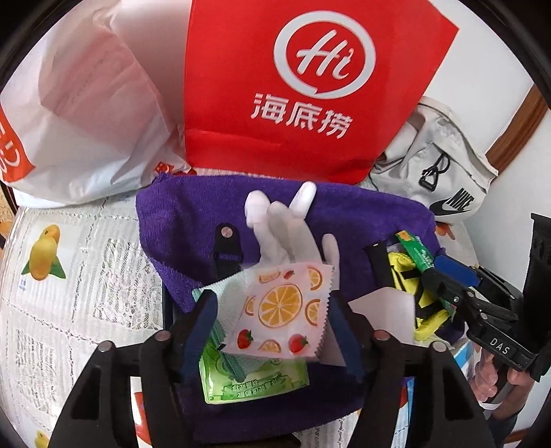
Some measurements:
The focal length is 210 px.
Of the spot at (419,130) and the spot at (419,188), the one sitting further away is the spot at (419,188).
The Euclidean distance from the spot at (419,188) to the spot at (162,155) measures 33.9 cm.
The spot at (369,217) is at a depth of 25.0 cm.
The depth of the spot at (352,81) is 13.7 cm.
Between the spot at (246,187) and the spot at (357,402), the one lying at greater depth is the spot at (246,187).
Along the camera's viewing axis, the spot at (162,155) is 19.4 cm out.
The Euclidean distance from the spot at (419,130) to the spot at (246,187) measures 24.0 cm.
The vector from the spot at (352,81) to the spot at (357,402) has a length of 26.5 cm.
